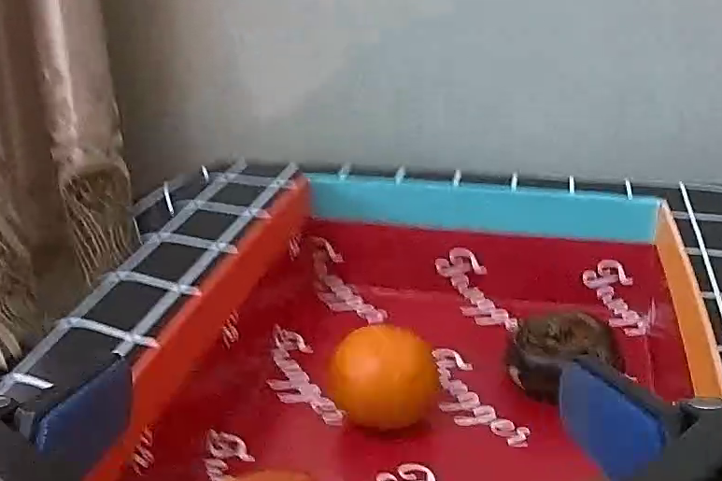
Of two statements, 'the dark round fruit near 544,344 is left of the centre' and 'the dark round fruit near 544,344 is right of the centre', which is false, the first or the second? the first
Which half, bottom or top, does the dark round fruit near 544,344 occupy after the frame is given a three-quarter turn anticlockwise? bottom
